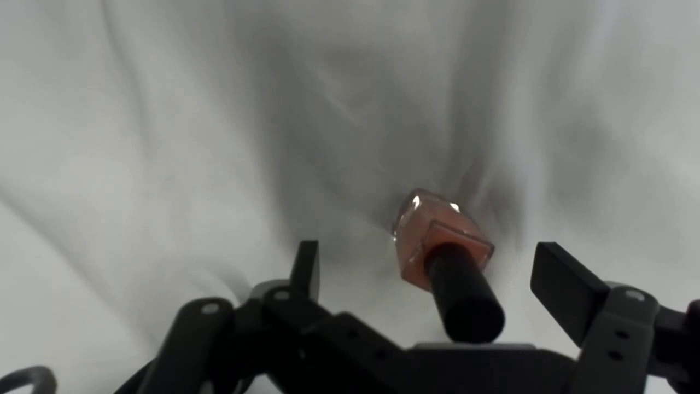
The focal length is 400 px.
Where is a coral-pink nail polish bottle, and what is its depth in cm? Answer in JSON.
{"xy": [413, 248], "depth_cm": 15.2}
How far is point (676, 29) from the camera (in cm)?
15.9
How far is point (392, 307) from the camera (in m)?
0.203
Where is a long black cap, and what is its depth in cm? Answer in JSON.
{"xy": [465, 298], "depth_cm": 11.3}
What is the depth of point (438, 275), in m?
0.131
